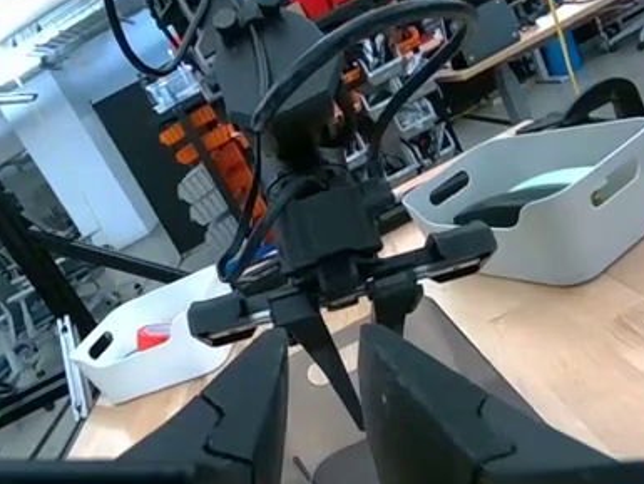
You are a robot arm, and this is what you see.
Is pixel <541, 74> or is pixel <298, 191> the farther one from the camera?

Pixel <541, 74>

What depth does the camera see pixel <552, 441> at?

6.4 cm

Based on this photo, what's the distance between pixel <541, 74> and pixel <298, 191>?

502.9 cm

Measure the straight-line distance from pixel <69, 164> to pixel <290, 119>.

495.1 cm

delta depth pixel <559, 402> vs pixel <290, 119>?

6.5 cm

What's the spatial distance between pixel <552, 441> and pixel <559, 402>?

31.5 cm

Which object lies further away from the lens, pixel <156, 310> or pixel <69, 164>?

Pixel <69, 164>

